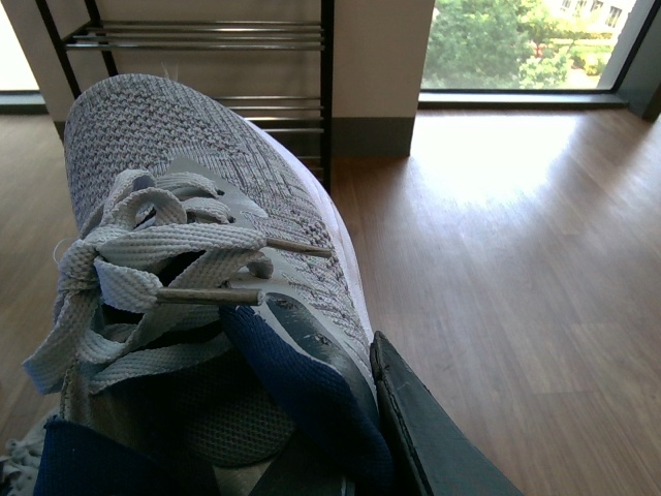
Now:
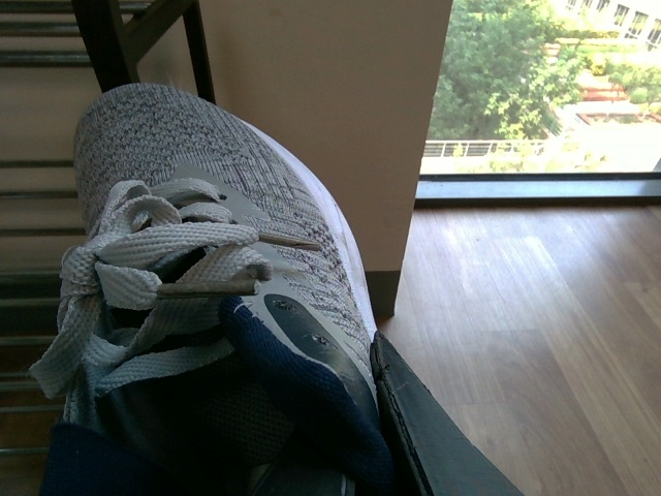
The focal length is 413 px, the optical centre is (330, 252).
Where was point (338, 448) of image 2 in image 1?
on the gripper
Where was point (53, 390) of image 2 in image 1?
on the gripper
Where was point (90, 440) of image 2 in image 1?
on the gripper
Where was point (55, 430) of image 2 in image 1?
on the gripper
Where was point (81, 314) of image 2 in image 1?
on the gripper
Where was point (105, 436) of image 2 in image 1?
on the gripper
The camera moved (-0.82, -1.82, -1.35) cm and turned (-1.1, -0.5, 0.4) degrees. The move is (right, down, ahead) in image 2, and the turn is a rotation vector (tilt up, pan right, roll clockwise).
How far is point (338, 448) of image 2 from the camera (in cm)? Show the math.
Match in image 1: it moves with the camera, so can't triangulate
Estimated depth ≈ 6.2 cm
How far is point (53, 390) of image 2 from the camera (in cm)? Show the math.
Match in image 1: it moves with the camera, so can't triangulate
Estimated depth ≈ 8.8 cm
